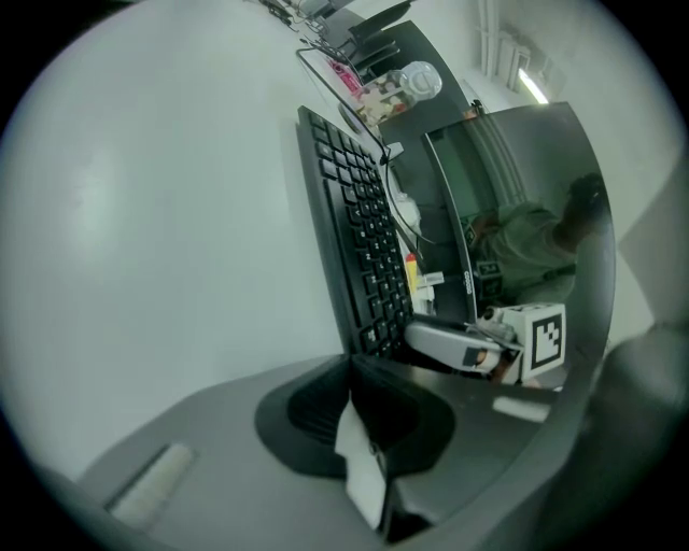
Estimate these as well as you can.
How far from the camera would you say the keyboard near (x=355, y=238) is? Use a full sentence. From where the picture was taken, the keyboard near (x=355, y=238) is about 12.3 centimeters away.
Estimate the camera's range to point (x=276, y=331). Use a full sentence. Looking through the camera, point (x=276, y=331) is about 7.6 centimeters away.
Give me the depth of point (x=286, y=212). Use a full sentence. Point (x=286, y=212) appears at a camera distance of 9.5 centimeters.
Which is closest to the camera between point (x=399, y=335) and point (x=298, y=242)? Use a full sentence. Of point (x=399, y=335) and point (x=298, y=242), nearest the camera position is point (x=298, y=242).
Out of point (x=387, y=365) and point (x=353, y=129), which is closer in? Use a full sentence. Depth-wise, of point (x=387, y=365) and point (x=353, y=129), the nearer is point (x=387, y=365).
